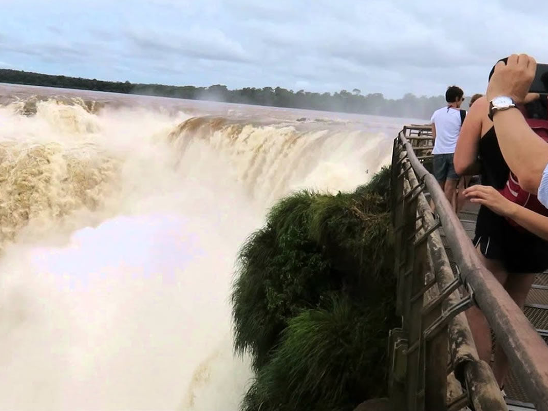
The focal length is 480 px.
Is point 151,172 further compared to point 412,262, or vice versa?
point 151,172

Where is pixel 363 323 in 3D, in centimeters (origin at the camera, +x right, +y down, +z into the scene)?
(92, 122, 490)

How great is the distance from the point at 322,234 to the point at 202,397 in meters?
3.58

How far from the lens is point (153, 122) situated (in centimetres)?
2229

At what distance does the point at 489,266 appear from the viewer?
2.39m

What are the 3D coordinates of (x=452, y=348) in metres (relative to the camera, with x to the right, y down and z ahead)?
(0.61, 0.49, 1.64)

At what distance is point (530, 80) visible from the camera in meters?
1.52

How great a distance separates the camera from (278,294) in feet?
21.4

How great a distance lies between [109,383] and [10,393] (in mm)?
2733

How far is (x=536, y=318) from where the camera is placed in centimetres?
359

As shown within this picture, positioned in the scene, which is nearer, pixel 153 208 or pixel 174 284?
pixel 174 284

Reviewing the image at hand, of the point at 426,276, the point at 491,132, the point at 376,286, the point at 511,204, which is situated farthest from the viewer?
the point at 376,286

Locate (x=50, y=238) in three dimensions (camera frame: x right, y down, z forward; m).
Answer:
(-7.15, 1.04, 15.23)

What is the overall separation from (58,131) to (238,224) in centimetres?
1064

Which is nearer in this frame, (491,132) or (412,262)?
(491,132)

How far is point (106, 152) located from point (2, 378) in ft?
29.5

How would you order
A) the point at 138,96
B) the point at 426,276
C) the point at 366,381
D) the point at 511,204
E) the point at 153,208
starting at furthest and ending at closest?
the point at 138,96 > the point at 153,208 > the point at 366,381 > the point at 426,276 > the point at 511,204

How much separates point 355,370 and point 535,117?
323 cm

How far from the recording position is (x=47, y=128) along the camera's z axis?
19979 millimetres

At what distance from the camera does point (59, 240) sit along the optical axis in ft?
50.0

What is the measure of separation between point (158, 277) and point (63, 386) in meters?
3.36

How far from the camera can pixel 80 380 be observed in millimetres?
10177

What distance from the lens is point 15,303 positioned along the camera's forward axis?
42.5 feet
